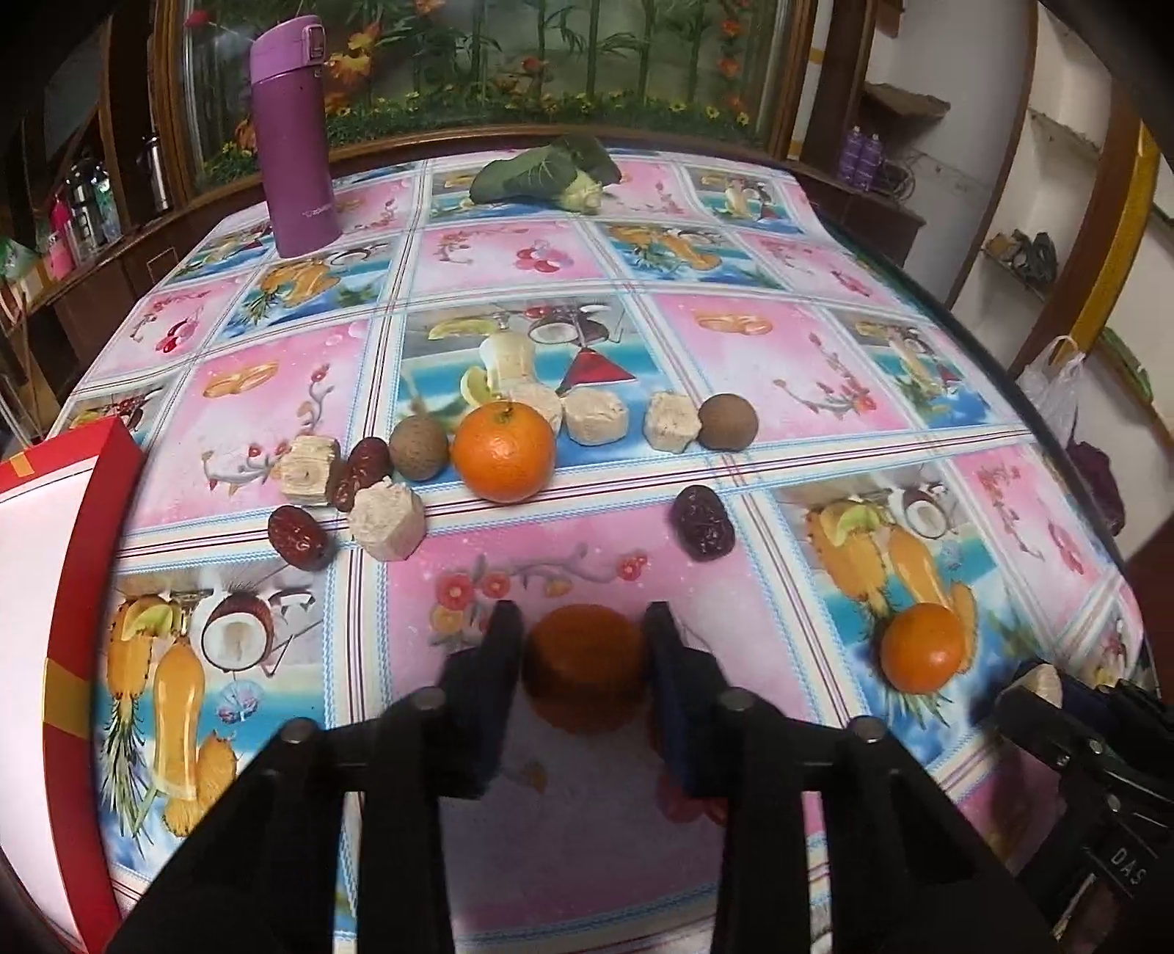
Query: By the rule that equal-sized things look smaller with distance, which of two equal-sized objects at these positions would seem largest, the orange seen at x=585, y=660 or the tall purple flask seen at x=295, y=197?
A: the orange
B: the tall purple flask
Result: A
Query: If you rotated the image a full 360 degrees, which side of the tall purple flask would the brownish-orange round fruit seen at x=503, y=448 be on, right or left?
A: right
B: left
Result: A
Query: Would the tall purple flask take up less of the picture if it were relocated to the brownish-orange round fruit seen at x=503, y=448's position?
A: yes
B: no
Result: B
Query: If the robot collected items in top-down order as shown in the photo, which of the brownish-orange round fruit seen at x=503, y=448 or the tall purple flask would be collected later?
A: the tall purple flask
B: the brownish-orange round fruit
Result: B
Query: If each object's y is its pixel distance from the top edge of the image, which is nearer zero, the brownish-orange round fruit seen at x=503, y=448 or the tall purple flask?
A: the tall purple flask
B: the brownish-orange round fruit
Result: A
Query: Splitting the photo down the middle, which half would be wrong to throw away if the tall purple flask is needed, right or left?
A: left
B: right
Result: A
